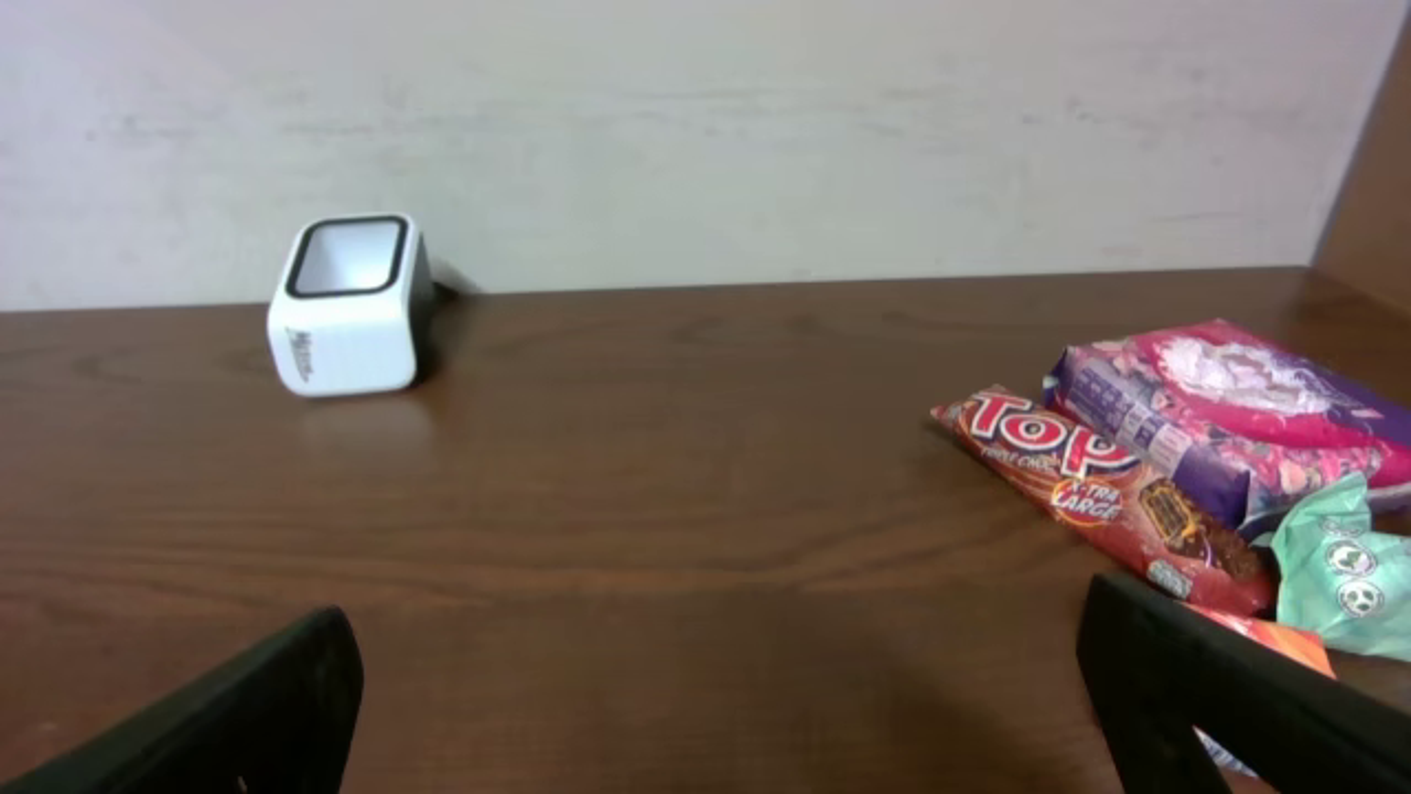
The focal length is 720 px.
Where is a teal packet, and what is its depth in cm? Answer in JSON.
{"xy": [1345, 563], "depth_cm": 26.8}
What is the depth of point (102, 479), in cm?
40.0
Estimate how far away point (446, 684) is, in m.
0.281
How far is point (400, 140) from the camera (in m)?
0.550
